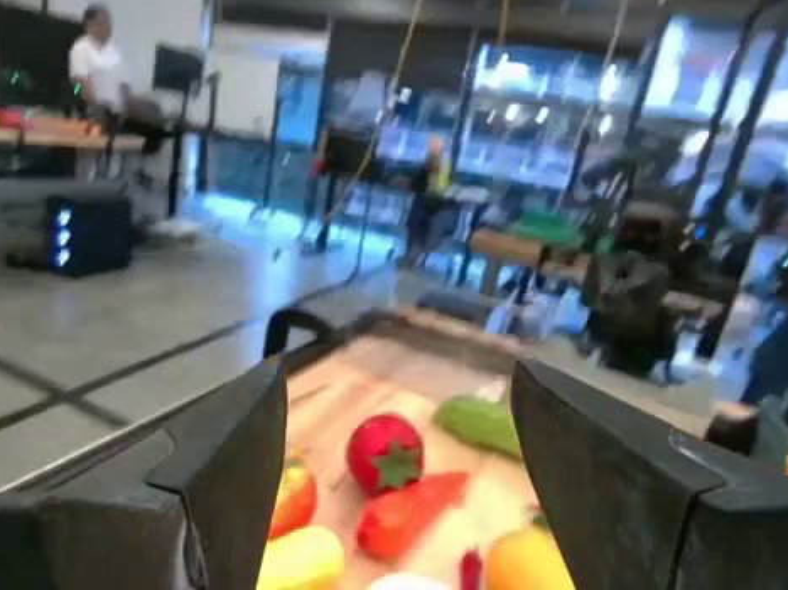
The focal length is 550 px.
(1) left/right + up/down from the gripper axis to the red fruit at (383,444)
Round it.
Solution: Right 0.02 metres, down 0.21 metres.
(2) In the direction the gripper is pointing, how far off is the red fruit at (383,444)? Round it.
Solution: Approximately 0.28 metres.
